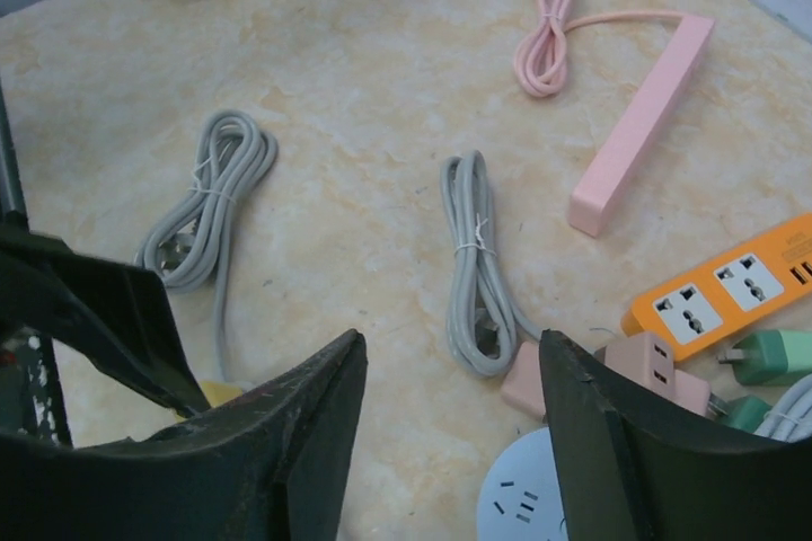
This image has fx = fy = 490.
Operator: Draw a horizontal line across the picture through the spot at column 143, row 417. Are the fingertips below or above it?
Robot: above
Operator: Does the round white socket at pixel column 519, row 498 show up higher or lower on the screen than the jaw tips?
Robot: lower
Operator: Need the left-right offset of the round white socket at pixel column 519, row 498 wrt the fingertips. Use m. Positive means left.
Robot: -0.032
